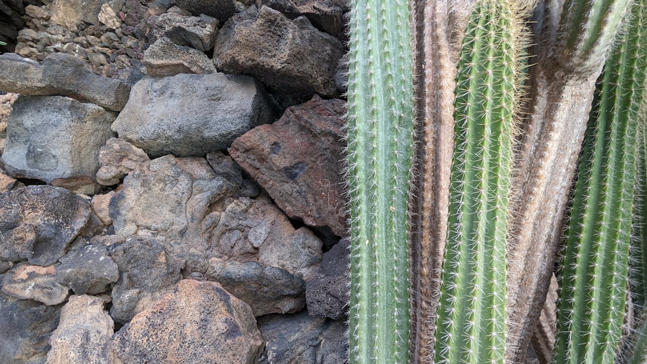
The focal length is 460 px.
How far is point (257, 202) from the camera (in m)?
0.994
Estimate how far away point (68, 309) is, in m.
0.849
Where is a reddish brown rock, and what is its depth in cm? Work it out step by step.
Location: (300, 162)
Opposite edges: (285, 113), (336, 235)
Apparent size = √((336 - 285)² + (235 - 113)²) = 132 px
Real size ≈ 27.2 cm
Distance = focal length × real size / apparent size = 460 × 27.2 / 132 = 94.8 cm
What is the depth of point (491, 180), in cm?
59.1
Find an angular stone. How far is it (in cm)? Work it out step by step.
Location: (192, 113)
Opposite edges: (112, 126), (271, 101)
Apparent size = √((271 - 112)² + (126 - 101)²) = 161 px
Real size ≈ 35.0 cm
Distance = focal length × real size / apparent size = 460 × 35.0 / 161 = 100.0 cm
